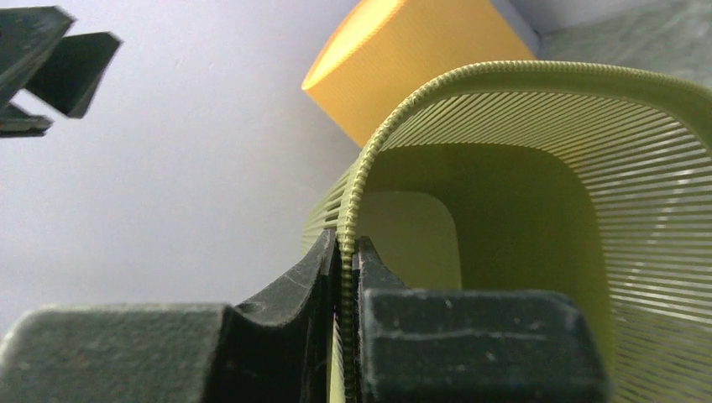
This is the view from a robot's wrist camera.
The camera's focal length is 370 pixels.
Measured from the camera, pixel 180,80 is 61.6 centimetres away.
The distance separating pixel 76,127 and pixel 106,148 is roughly 4.8 centimetres.
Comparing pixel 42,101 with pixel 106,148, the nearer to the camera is pixel 42,101.
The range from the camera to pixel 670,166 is 17.9 centimetres.
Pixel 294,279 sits 9.6 centimetres from the camera.
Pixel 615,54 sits 52.4 centimetres from the camera.
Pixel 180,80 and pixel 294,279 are 63.8 centimetres apart.
